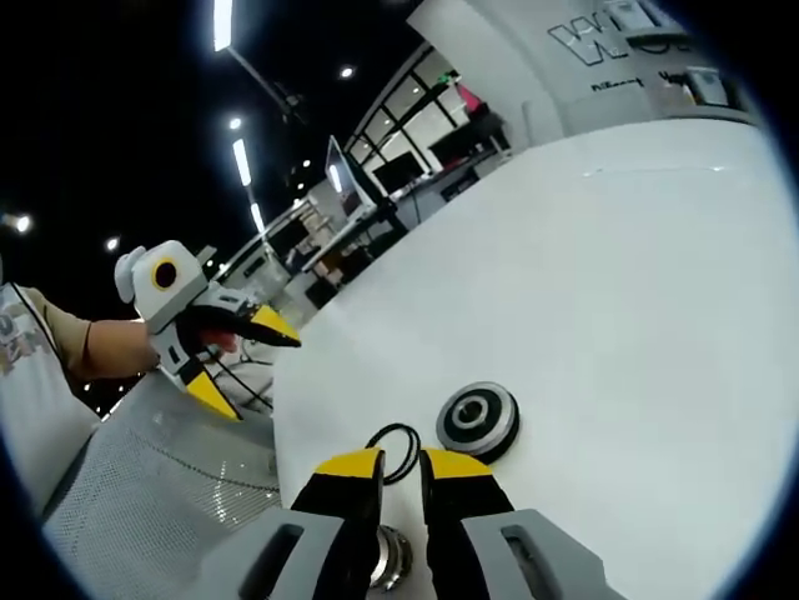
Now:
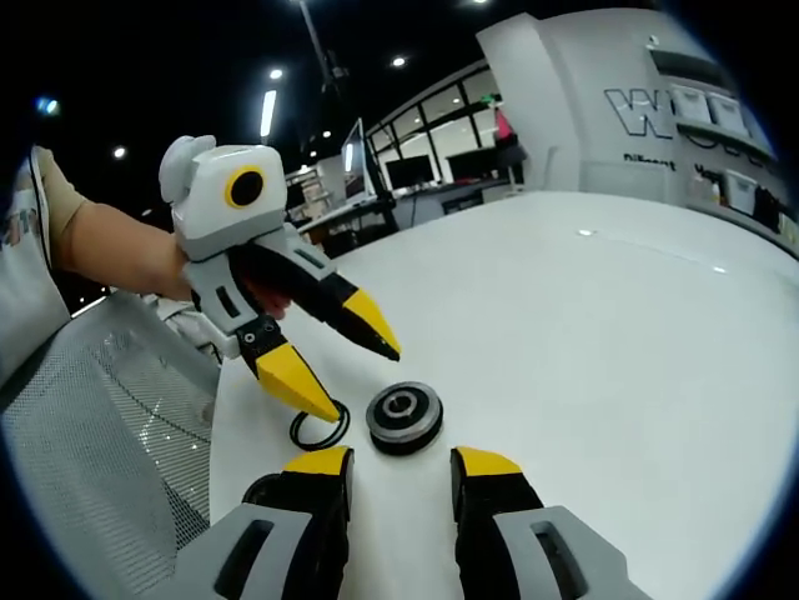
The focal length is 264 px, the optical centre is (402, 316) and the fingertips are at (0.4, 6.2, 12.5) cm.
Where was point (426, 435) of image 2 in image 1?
[506, 439]
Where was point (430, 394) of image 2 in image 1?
[499, 392]
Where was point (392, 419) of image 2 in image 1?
[466, 430]
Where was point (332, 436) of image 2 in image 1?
[406, 462]
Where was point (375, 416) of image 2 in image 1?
[446, 432]
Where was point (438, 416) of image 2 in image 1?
[515, 415]
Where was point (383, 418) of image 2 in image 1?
[456, 431]
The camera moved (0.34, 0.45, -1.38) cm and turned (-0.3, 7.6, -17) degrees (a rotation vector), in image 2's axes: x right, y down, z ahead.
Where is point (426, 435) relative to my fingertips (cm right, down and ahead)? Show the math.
Same point in image 1: (506, 439)
Lens distortion: too large to triangulate
Estimated depth ≈ 12.7 cm
Right of the camera ≈ 1.2 cm
Down from the camera ≈ 6.2 cm
From the fingertips = (right, down, depth) - fingertips = (1.2, 6.2, 12.7) - (0.4, 6.2, 12.5) = (0.8, 0.0, 0.2) cm
Between the fingers? yes
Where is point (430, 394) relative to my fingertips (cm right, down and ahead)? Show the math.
Same point in image 1: (499, 392)
Lens distortion: too large to triangulate
Estimated depth ≈ 14.3 cm
Right of the camera = (x - centre x) * depth / focal length = (430 - 402) * 14.3 / 264 = 1.5 cm
Down from the camera = (y - centre y) * depth / focal length = (394 - 316) * 14.3 / 264 = 4.2 cm
From the fingertips = (right, down, depth) - fingertips = (1.5, 4.2, 14.3) - (0.4, 6.2, 12.5) = (1.1, -2.0, 1.8) cm
Between the fingers? no
